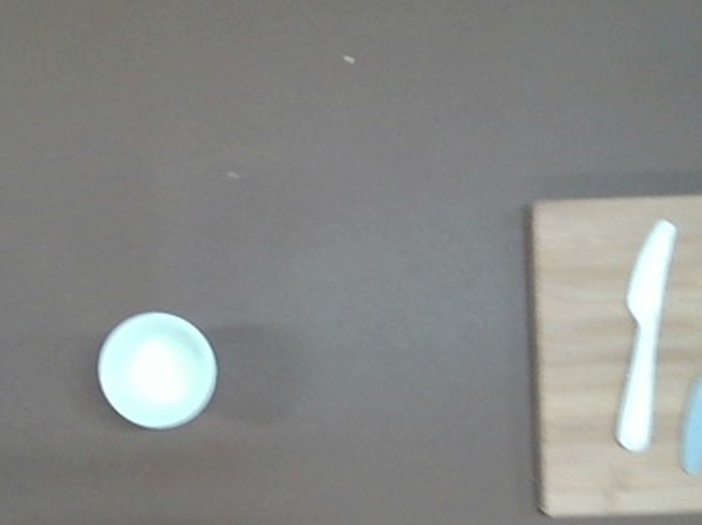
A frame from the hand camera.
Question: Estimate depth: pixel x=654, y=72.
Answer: 64.7 centimetres.

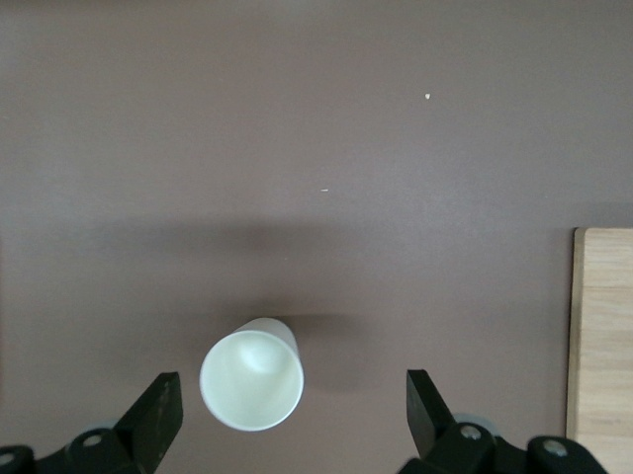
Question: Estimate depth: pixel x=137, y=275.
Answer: 36.9 centimetres.

